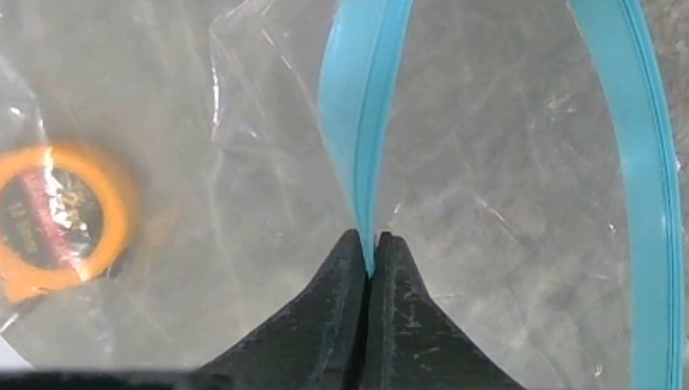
Q1. Could you estimate how far the point at x=502, y=247 is from the camera? Give it in centimetres. No need to be exact.
A1. approximately 31 cm

Q2. Could you estimate how far the point at x=156, y=181 is from the camera? Give it in centimetres. No need to be exact.
A2. approximately 30 cm

Q3. Could you estimate how far the point at x=493, y=172 is from the camera? Give it in centimetres. No need to be exact.
A3. approximately 30 cm

